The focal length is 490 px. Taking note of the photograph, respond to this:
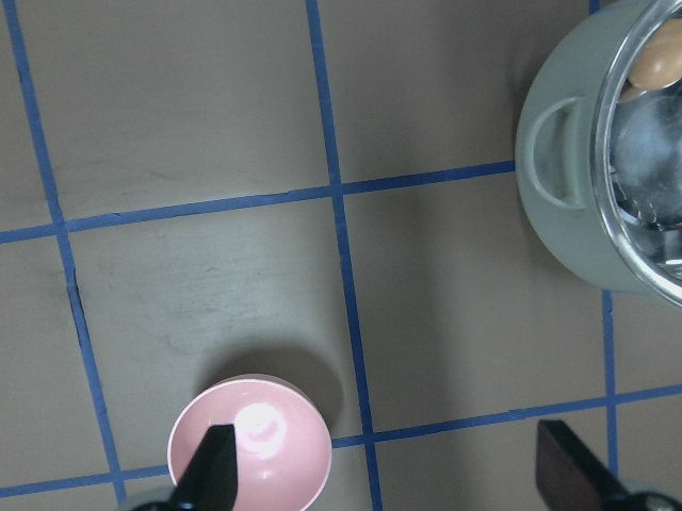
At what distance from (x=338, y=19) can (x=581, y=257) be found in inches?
10.70

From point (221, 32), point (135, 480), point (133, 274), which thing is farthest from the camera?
point (135, 480)

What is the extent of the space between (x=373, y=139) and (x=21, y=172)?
299 millimetres

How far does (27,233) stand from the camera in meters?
0.422

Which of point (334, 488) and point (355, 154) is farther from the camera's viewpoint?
point (334, 488)

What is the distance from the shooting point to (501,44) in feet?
1.382

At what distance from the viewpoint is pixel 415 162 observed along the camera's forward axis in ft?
1.419

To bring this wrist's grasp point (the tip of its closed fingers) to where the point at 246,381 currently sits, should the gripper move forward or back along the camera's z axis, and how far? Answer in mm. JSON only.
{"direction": "forward", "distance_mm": 238}

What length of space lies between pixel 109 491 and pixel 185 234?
258 millimetres

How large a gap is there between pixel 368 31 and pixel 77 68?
242 millimetres

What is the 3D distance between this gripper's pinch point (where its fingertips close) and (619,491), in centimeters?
7.1

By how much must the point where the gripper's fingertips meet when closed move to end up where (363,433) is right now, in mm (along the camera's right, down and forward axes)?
(6, 113, 310)

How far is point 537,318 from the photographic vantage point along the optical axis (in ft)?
1.517

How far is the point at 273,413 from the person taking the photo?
45.2 cm

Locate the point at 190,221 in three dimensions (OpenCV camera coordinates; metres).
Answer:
(-0.135, -0.028, 0.429)

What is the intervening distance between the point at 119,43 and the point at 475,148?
1.022ft

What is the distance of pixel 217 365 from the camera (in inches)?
17.77

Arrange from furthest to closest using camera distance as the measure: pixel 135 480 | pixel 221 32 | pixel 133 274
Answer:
pixel 135 480 → pixel 133 274 → pixel 221 32

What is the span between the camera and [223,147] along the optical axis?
42.1 cm

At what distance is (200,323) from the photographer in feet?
1.457

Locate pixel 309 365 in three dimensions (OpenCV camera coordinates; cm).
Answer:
(-3.3, 10.3, 45.7)

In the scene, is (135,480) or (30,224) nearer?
(30,224)

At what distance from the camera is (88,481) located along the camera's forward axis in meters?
0.461

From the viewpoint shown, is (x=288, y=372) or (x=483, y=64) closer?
(x=483, y=64)

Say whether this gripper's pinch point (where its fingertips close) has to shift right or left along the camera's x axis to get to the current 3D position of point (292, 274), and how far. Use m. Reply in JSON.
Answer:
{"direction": "left", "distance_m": 0.060}

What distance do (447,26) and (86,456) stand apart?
50.4 centimetres

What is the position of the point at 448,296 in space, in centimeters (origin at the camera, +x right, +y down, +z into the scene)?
(9.4, 3.9, 45.4)
